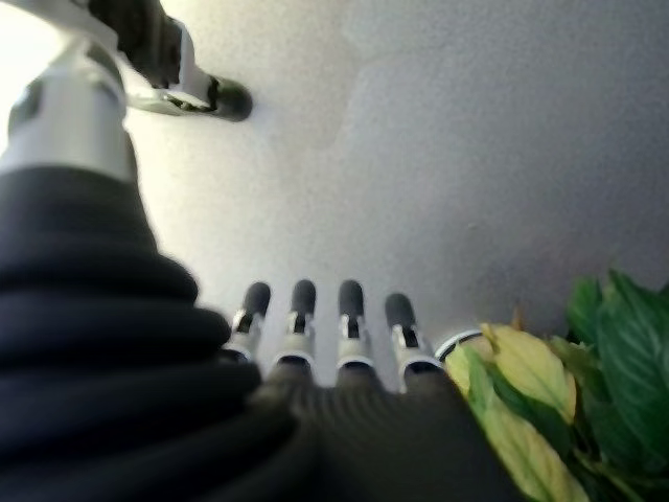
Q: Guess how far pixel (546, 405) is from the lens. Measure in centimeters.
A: Approximately 35.0 cm.
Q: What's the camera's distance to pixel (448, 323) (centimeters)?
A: Approximately 63.8 cm.
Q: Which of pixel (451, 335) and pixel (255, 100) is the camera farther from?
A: Pixel (451, 335).
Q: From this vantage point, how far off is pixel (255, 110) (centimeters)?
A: Approximately 46.0 cm.
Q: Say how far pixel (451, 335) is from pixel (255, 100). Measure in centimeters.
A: Approximately 57.1 cm.
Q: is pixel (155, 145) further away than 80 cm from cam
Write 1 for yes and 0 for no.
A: 0
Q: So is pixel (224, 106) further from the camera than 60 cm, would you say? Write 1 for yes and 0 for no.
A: 0
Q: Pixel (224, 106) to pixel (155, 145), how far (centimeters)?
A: Approximately 12.4 cm.
